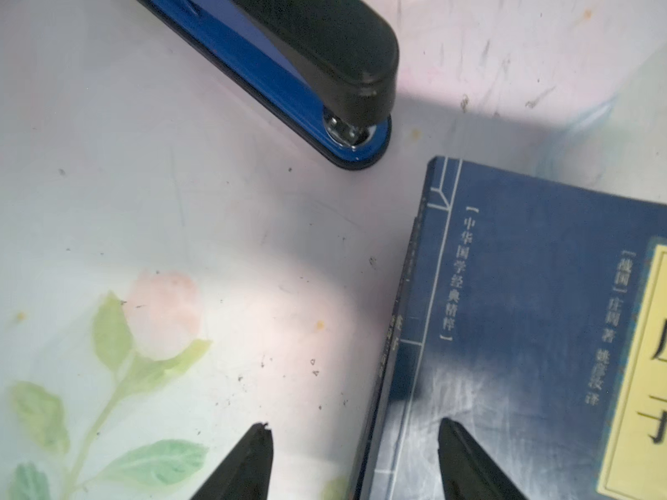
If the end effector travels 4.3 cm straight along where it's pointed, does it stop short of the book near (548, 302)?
no
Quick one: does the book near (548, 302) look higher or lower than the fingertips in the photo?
higher
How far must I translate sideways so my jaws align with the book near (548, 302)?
right by 3.0 in
